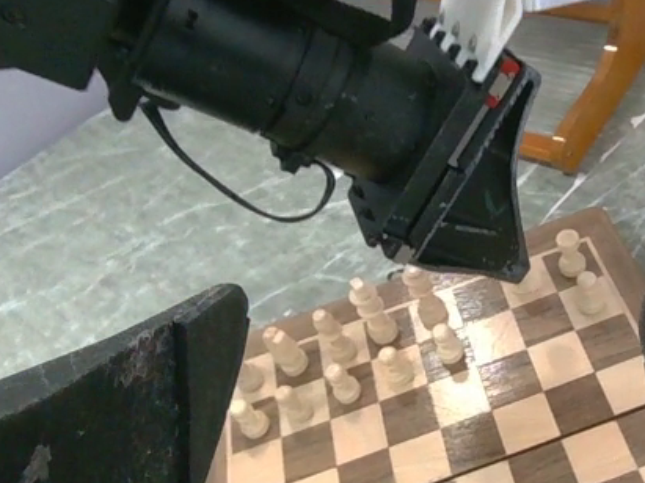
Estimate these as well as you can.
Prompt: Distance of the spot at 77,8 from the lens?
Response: Maybe 216 mm.

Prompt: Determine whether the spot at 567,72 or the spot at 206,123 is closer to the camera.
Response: That would be the spot at 567,72.

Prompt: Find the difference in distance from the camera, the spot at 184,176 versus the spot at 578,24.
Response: Approximately 91 mm.

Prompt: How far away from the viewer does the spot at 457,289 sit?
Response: 434 mm or so.

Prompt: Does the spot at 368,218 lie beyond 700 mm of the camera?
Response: Nope

